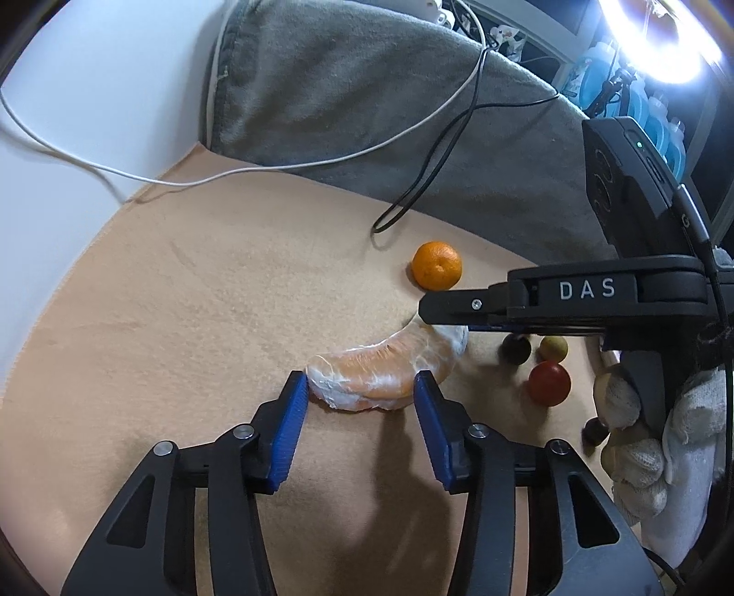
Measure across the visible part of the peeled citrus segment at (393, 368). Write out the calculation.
Real size ~ 3.3 cm
Opposite edges: (382, 341), (408, 404)
Size in pixels = sqrt((408 - 382)**2 + (404 - 341)**2) = 68 px
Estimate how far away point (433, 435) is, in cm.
8.3
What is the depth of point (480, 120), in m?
0.196
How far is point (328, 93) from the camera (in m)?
0.195
